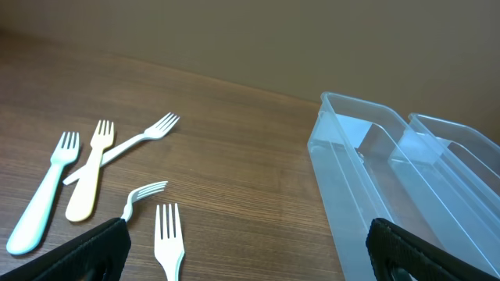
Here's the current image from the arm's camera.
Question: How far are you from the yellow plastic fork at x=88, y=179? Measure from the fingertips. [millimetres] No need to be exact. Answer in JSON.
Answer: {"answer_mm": 252}

